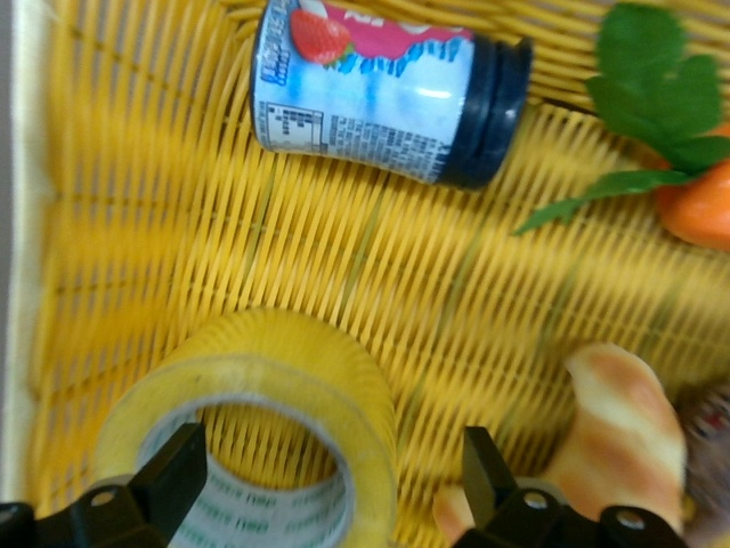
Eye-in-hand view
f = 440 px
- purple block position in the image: not in the image
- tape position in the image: x=268, y=377
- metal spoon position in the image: not in this picture
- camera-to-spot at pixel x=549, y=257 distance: 7.3 inches
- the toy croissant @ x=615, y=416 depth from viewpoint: 6.8 inches
